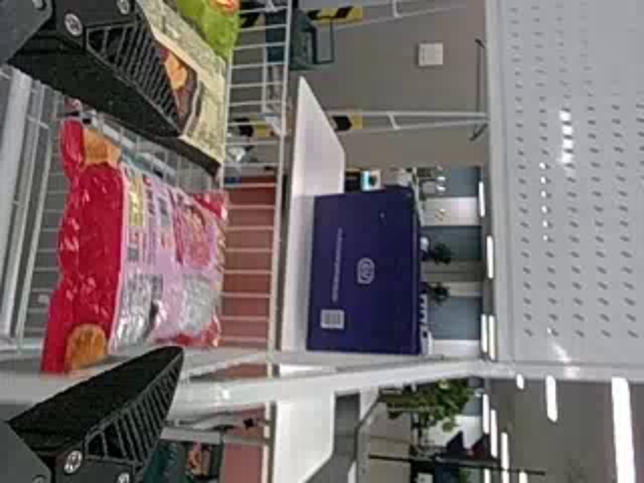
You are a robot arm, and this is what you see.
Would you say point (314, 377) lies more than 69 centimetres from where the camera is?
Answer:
No
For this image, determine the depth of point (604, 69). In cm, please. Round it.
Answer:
Roughly 46 centimetres.
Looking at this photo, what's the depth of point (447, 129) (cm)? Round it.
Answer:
Close to 233 centimetres.
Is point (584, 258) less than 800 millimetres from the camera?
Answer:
Yes
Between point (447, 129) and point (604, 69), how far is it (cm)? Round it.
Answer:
That's roughly 195 centimetres.
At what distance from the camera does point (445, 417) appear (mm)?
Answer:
It's 8048 millimetres away.
